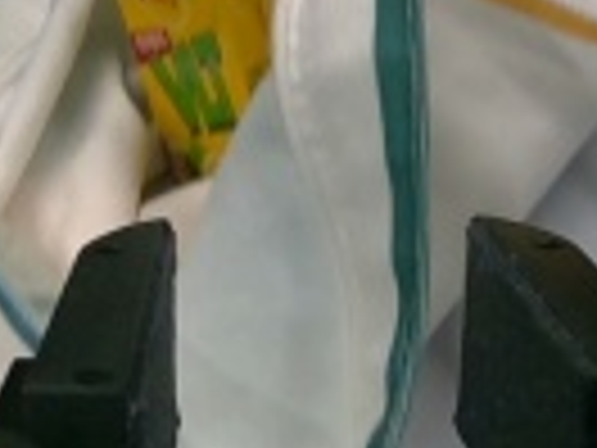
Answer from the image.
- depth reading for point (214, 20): 11 in
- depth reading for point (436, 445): 11 in
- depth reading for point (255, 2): 10 in
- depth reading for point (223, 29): 11 in
